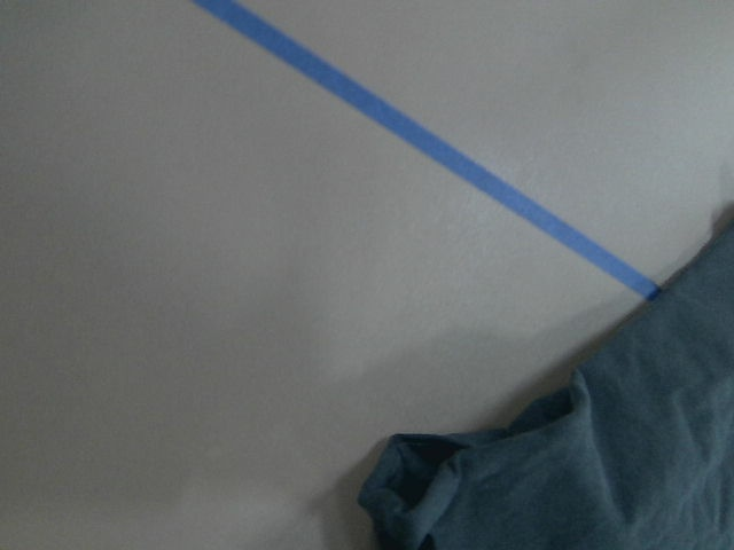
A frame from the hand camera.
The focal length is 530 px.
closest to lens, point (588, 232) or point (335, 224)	Point (335, 224)
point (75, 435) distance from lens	16.0 cm
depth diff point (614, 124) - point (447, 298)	5.1 cm
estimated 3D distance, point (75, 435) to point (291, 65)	14.7 cm
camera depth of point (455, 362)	21.2 cm
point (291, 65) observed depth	20.2 cm
